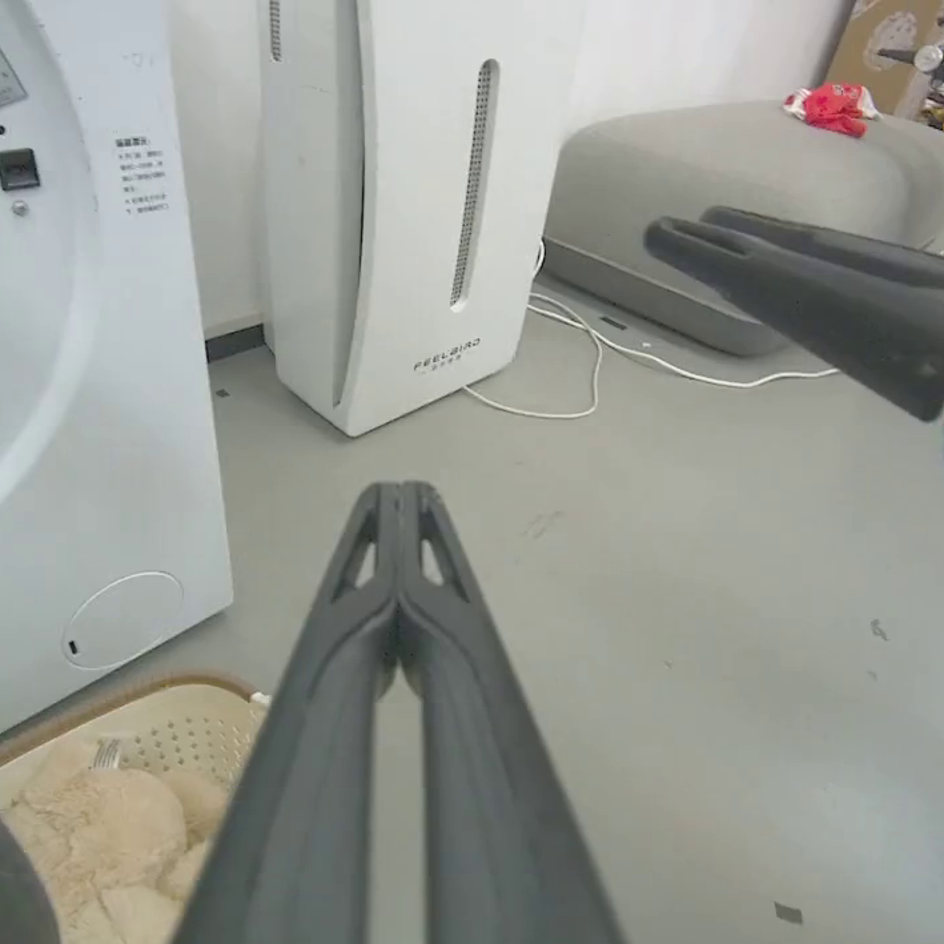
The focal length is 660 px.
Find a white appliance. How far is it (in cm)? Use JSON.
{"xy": [414, 88], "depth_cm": 69.0}
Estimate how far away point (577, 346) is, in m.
1.29
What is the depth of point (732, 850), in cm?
57.9
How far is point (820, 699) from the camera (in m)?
0.71
